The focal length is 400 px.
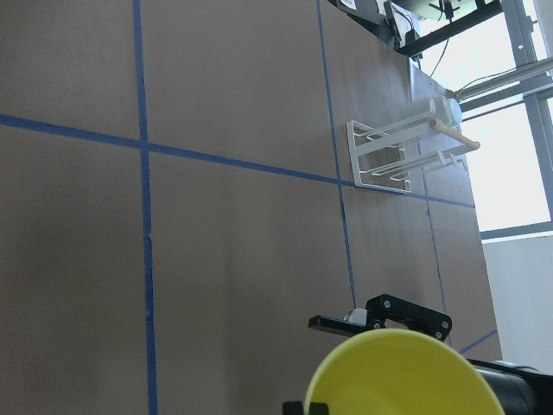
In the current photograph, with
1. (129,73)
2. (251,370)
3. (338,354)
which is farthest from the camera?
(251,370)

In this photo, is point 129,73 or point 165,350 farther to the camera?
point 129,73

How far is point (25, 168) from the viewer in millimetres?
361

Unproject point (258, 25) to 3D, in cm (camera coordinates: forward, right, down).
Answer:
(65.3, -3.0, -30.0)

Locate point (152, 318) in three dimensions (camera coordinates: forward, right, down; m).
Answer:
(0.424, -0.131, 0.114)

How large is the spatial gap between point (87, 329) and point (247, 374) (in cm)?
21.2

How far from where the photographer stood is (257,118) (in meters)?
0.606

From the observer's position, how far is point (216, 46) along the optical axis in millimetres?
571

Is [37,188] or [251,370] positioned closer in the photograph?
[37,188]

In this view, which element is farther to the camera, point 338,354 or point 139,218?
point 139,218

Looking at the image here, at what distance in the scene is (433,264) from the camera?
99.2 centimetres

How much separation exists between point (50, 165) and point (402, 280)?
2.309 feet

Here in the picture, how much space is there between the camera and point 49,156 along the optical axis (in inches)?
14.89

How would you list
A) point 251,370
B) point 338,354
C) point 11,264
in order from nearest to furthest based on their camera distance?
point 338,354 < point 11,264 < point 251,370

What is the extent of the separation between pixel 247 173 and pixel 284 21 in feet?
1.048

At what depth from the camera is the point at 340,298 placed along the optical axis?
680 mm

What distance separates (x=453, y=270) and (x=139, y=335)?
35.85 inches

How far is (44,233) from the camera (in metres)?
0.363

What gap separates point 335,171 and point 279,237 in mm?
213

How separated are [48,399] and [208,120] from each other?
357mm

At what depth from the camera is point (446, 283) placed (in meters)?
1.029

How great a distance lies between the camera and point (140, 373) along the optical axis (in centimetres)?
40.3

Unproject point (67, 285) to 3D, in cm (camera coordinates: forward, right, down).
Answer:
(36.9, -19.2, 7.0)
